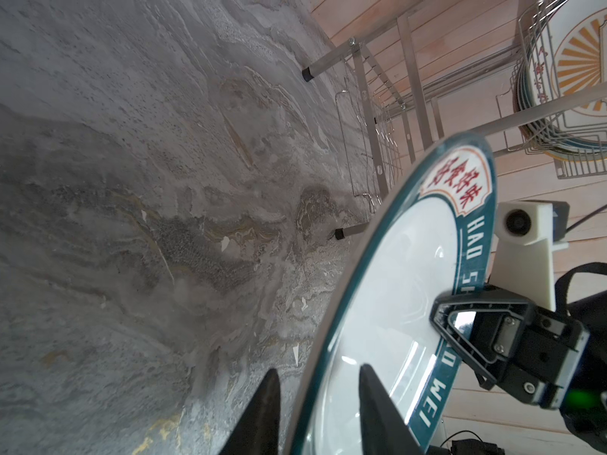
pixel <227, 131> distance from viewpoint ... 0.24 m
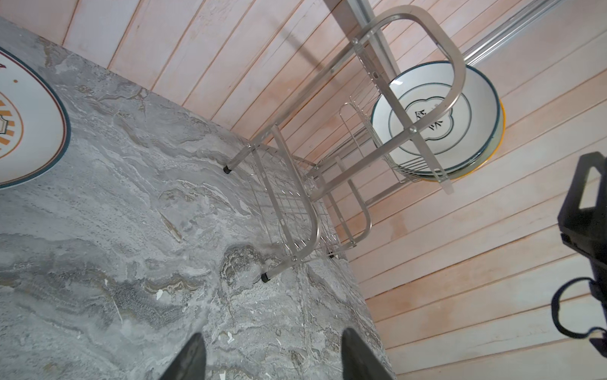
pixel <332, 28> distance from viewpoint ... 0.57 m
